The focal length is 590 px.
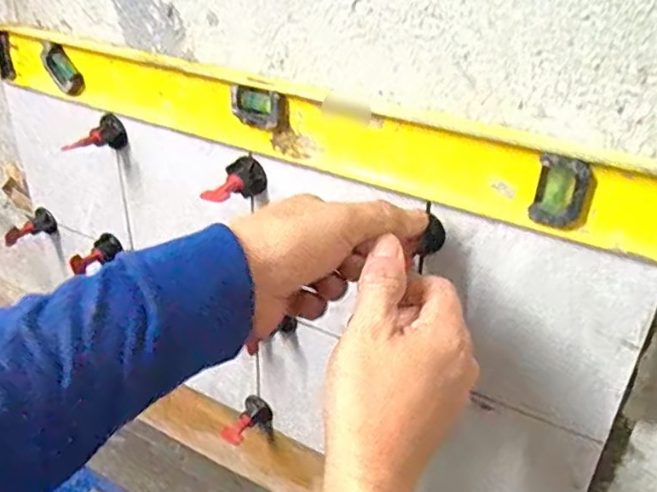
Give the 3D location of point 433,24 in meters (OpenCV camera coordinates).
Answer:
(0.064, -0.136, 0.364)

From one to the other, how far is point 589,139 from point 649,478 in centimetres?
25.9

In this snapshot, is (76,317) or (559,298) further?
(559,298)

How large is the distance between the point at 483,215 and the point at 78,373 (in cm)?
25.4

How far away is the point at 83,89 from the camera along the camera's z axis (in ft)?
1.772

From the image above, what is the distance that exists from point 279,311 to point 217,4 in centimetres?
24.9

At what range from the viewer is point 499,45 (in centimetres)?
35.0

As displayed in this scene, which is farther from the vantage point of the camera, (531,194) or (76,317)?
(531,194)

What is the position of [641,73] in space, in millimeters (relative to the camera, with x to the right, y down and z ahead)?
(169, -93, 318)

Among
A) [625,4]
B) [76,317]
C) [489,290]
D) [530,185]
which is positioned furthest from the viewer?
[489,290]

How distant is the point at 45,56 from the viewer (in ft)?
1.754

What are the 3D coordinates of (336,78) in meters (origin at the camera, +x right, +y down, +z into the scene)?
(0.005, -0.117, 0.416)

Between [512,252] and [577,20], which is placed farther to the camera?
[512,252]

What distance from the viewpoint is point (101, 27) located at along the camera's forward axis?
51.8 cm

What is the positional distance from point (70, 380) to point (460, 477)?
1.178 ft

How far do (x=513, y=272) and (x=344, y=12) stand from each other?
0.204 metres

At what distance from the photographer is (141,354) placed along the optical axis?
0.275m

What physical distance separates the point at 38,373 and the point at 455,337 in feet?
0.635

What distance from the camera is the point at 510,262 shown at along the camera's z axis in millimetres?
384

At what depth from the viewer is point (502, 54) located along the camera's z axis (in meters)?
0.351

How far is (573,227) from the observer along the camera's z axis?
354mm

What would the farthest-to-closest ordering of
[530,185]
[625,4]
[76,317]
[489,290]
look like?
1. [489,290]
2. [530,185]
3. [625,4]
4. [76,317]

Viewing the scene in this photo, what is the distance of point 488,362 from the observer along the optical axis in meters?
0.431
